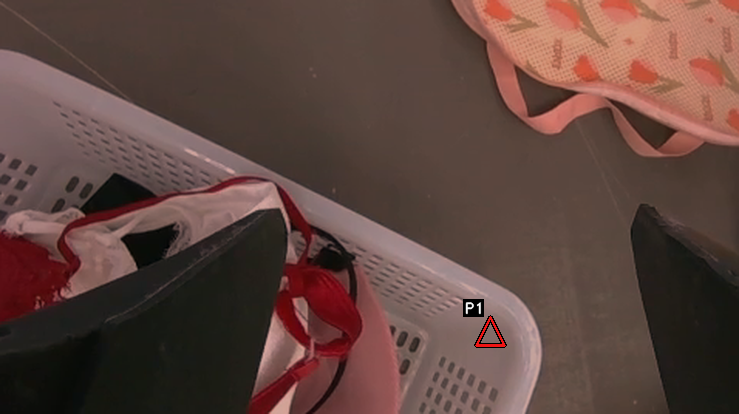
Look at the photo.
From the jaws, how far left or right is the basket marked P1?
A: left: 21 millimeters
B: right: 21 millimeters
B
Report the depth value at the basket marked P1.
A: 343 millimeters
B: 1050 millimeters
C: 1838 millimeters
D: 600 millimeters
A
